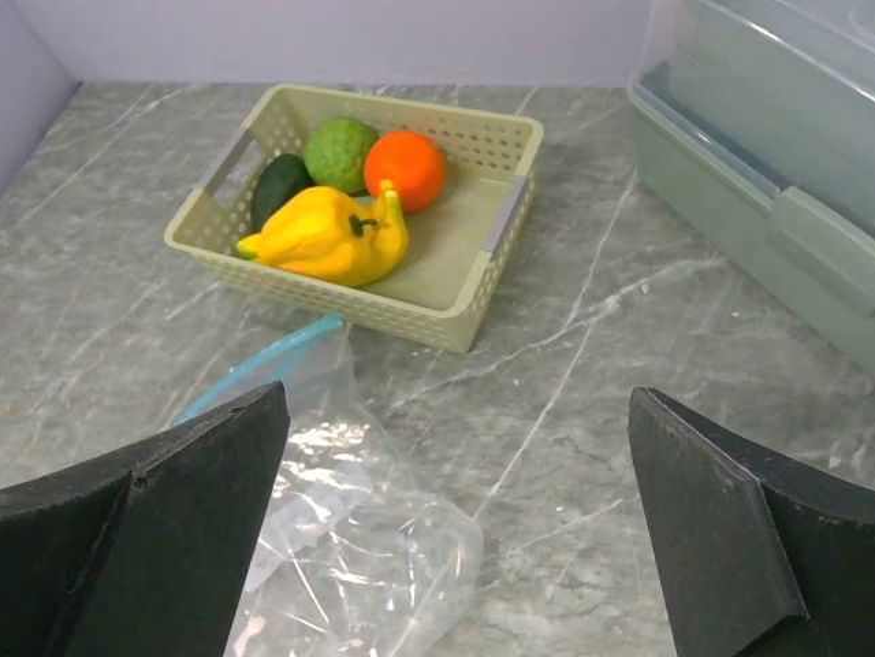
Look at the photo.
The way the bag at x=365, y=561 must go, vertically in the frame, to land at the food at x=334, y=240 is up.
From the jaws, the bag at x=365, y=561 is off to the left as seen in the photo.
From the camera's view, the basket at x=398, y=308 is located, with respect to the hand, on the left.
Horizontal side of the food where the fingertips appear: right
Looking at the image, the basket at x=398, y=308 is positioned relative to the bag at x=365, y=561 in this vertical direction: up.
